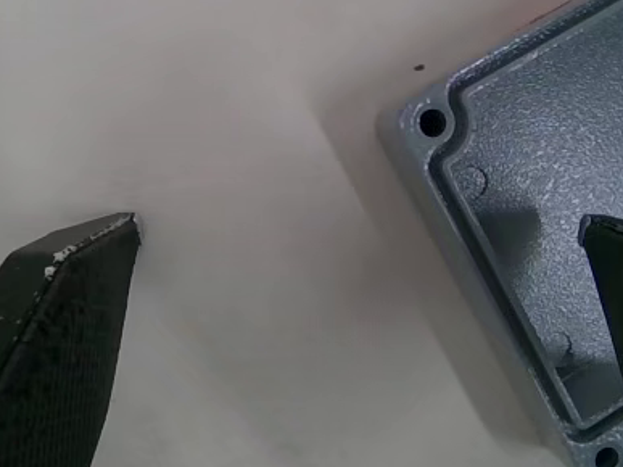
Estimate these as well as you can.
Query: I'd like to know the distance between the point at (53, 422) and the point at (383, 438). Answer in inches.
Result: 2.4 inches
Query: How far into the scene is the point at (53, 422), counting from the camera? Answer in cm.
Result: 7.0 centimetres
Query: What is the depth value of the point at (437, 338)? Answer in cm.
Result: 11.0 centimetres
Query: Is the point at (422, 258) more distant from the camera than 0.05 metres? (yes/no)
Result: Yes
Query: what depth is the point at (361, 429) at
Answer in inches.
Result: 4.4 inches
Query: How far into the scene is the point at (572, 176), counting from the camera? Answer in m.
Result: 0.109 metres
